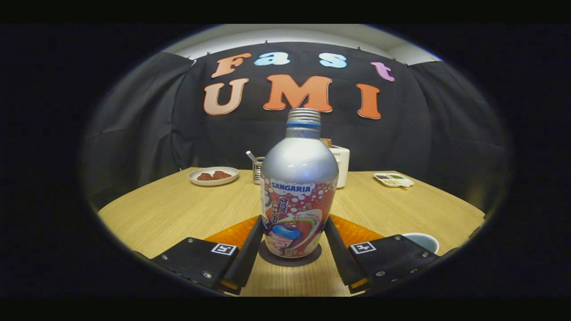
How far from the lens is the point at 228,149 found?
0.758 m

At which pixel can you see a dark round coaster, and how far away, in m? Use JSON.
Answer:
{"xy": [290, 262], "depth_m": 0.142}

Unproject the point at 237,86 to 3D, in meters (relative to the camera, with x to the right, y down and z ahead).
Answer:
(-0.278, -0.501, 0.647)

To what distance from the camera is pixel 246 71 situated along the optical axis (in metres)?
0.618

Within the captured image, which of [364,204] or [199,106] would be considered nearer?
[364,204]

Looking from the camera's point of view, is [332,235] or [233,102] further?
[233,102]

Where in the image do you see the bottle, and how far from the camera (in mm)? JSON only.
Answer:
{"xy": [298, 187], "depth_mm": 96}

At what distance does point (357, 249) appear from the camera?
0.067 m

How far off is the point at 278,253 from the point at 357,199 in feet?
1.001

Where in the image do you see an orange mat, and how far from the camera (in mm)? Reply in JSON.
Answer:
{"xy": [356, 232], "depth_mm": 98}

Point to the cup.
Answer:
(423,241)

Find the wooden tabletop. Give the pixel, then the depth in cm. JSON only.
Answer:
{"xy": [169, 209], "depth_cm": 25.4}

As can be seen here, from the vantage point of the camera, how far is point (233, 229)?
0.109 meters

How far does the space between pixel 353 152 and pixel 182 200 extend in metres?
0.760

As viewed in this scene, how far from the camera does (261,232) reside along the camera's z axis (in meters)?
0.126

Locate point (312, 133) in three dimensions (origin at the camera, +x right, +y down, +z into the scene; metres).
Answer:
(0.018, -0.029, 0.107)

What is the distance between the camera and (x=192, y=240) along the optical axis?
72 mm

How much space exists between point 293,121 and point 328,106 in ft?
2.127

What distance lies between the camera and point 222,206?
1.012 feet

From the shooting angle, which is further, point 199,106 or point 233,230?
point 199,106

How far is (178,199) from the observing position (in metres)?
0.318

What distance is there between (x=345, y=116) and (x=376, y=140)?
227 millimetres
